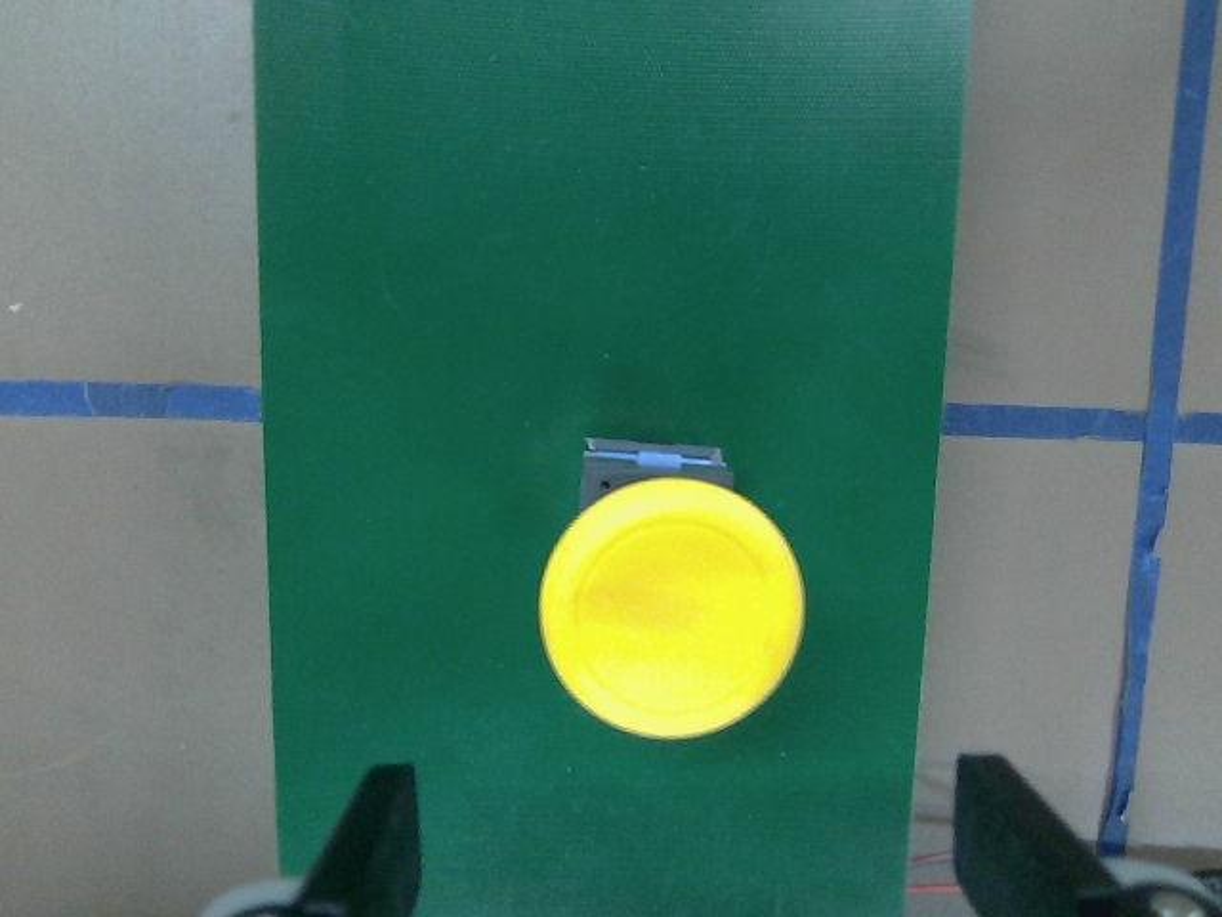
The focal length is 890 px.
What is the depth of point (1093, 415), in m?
0.273
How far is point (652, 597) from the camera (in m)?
0.153
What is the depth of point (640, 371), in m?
0.193
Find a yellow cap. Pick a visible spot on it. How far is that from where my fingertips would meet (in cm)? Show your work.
Where the fingertips would meet: pixel (680, 778), depth: about 16.0 cm
Yellow cap: pixel (669, 608), depth: about 15.3 cm
Ahead = object depth - fingertip depth = 15.3 - 16.0 = -0.7 cm
Right of the fingertips: about -0.2 cm
Down from the fingertips: about -3.2 cm
Total distance = sqrt(ahead^2 + right^2 + down^2) = sqrt((-0.7)^2 + (-0.2)^2 + (-3.2)^2) = 3.3 cm
